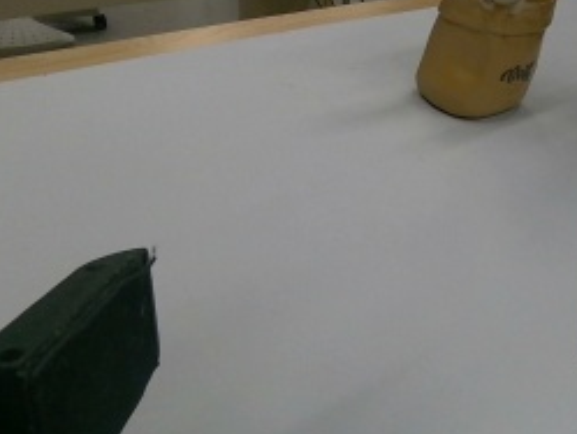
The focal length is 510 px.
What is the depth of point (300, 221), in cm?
26.2
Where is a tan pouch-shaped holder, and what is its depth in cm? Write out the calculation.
Location: (478, 63)
Edges: (434, 29), (535, 62)
Apparent span = √((535 − 434)² + (62 − 29)²) = 106 px
True span ≈ 7.3 cm
Distance = focal length × true span / apparent span = 510 × 7.3 / 106 = 35.1 cm
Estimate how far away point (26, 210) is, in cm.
25.4
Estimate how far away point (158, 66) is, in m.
0.389
